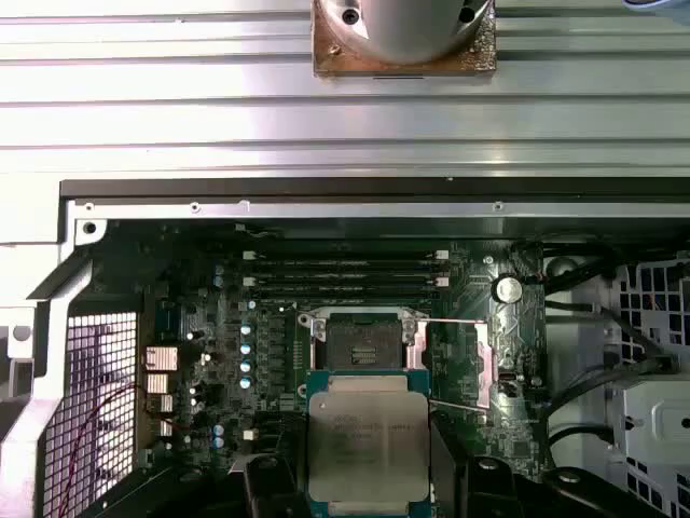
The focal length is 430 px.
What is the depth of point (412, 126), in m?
0.370
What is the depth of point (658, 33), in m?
0.366
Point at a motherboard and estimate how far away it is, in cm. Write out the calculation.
Location: (264, 312)
Endpoints: (147, 350), (546, 372)
Size in pixels = √((546 − 147)² + (372 − 350)²) = 400 px
Actual size ≈ 30.3 cm
Depth = focal length × actual size / size in pixels = 430 × 30.3 / 400 = 32.6 cm
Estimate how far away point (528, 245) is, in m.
0.338
